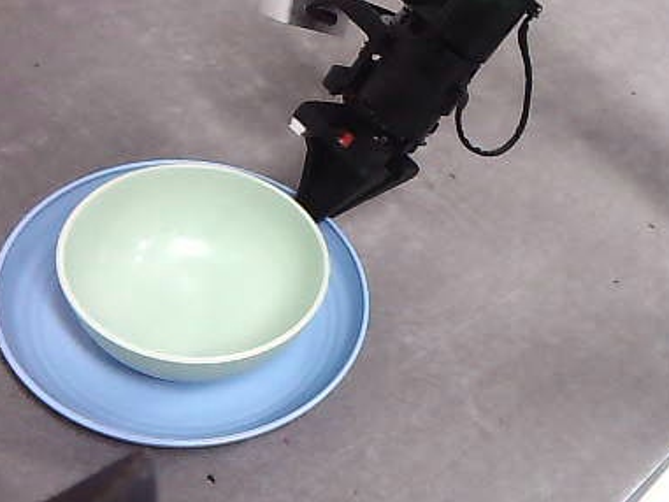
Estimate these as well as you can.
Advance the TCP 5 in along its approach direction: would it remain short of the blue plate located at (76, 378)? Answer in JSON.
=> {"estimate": true}
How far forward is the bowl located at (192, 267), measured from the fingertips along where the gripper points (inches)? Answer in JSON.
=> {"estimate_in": 14.1}
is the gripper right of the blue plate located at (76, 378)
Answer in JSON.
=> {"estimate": true}
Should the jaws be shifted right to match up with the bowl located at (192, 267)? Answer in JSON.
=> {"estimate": false}
